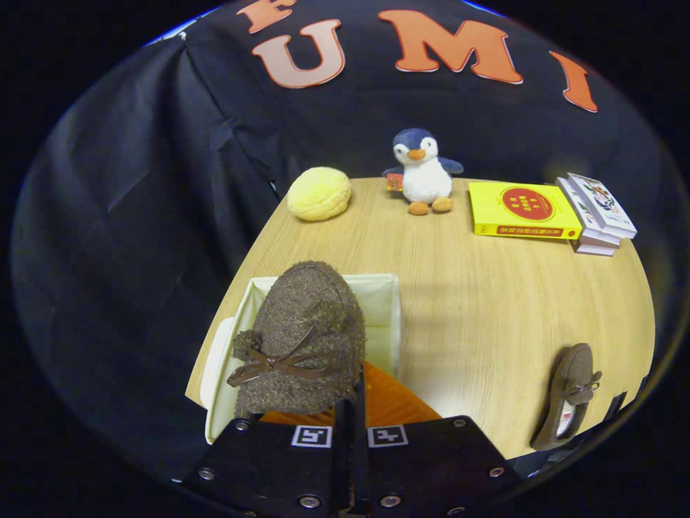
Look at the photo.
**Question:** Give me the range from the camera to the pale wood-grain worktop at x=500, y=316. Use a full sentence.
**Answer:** From the viewpoint of this photo, the pale wood-grain worktop at x=500, y=316 is 33.6 centimetres away.

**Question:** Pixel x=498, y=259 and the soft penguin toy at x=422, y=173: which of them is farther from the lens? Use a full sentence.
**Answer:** Comparing pixel x=498, y=259 with the soft penguin toy at x=422, y=173, the object at greater depth is the soft penguin toy at x=422, y=173.

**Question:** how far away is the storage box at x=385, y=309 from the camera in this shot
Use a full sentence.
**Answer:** Along the camera's viewing axis, the storage box at x=385, y=309 is 28.6 centimetres out.

